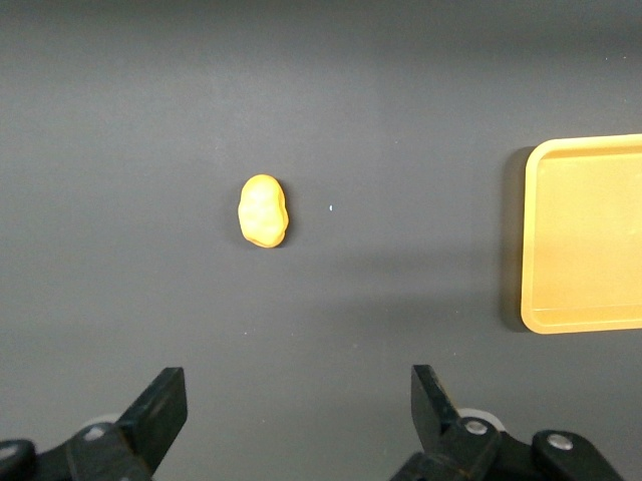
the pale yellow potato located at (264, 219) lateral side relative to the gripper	left
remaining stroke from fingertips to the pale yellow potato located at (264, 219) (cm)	33.1
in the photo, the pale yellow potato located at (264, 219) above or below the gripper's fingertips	above
